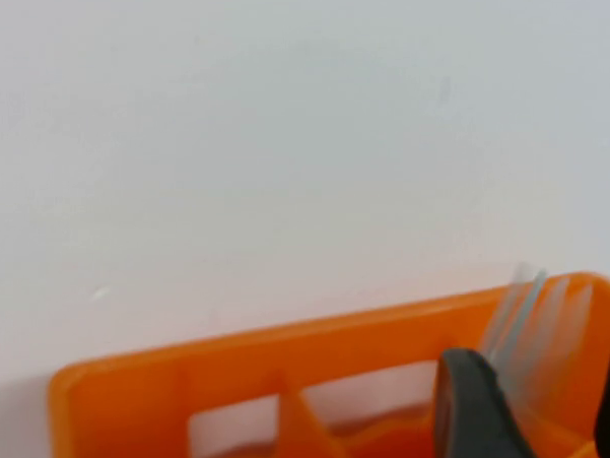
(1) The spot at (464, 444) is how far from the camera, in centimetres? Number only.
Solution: 7.7
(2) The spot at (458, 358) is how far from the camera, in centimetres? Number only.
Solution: 10.4
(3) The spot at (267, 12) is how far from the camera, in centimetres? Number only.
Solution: 18.2
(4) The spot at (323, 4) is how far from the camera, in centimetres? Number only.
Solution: 18.7
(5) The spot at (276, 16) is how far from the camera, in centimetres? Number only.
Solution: 18.3
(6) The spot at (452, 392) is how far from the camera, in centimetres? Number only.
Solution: 9.1
